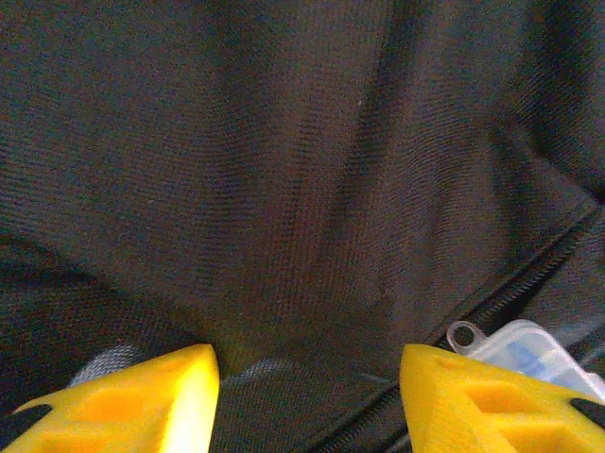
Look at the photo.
Prompt: To get the zipper @ x=529, y=277 out of the picture by the shortest sideways route, do I slide it left or right?
Response: Right

Prompt: Using clock directions with 12 straight ahead, is the zipper @ x=529, y=277 nearer 9 o'clock or 3 o'clock for someone behind the camera facing the same way?
Response: 3 o'clock

